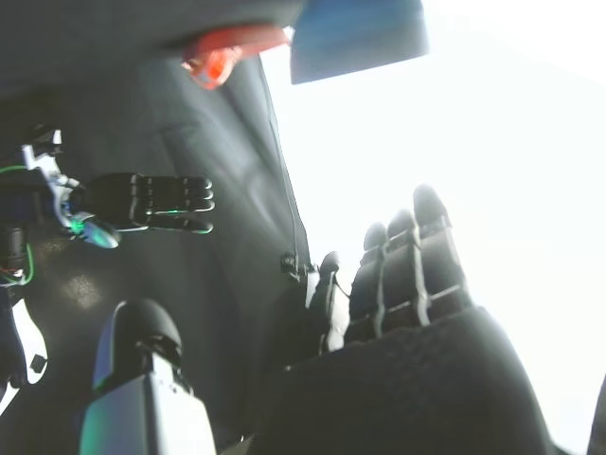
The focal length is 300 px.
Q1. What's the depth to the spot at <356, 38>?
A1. It's 22.9 cm away.

